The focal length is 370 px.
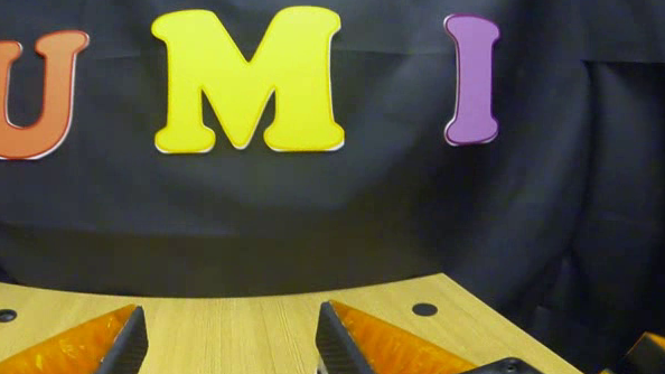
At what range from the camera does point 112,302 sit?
1.432 feet

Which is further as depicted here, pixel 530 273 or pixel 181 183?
pixel 530 273

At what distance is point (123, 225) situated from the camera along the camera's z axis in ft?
1.420

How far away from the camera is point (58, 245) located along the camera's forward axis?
1.351ft

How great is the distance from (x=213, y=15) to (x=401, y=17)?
251mm

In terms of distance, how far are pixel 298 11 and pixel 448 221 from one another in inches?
16.73

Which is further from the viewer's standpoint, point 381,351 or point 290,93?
point 290,93

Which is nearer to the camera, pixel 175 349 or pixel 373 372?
pixel 373 372

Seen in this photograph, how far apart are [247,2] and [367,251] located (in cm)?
43.7

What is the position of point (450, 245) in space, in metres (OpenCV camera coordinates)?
(0.210, 0.115, 0.596)

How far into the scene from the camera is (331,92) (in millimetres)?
449

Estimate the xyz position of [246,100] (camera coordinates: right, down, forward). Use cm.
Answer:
(-10.5, -12.4, 42.7)

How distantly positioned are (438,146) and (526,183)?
0.230 metres

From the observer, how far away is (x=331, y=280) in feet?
1.786

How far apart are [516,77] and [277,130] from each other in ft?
1.368

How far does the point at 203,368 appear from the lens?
34.5 centimetres

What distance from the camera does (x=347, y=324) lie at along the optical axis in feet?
0.419

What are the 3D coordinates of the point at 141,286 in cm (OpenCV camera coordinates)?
(-27.7, 17.7, 46.5)

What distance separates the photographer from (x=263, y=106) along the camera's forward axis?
43.5cm

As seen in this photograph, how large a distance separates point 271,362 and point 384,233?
0.269 metres

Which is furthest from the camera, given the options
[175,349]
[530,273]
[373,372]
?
[530,273]

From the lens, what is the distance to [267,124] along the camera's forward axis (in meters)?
0.442

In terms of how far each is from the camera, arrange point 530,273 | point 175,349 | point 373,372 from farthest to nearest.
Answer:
point 530,273, point 175,349, point 373,372
